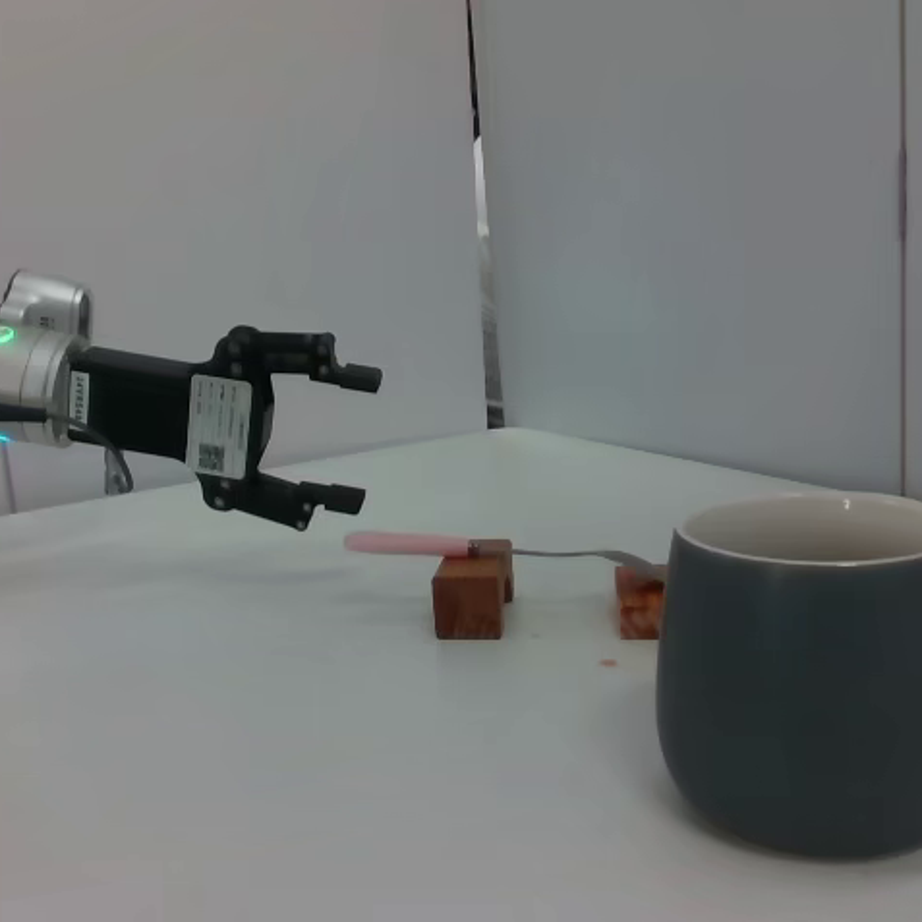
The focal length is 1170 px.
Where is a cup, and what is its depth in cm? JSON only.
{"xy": [822, 700], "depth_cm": 31.5}
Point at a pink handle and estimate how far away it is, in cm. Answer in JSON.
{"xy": [375, 544], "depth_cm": 58.2}
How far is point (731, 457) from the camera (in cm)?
80.9
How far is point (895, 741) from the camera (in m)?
0.31
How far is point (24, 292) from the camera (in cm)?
60.1
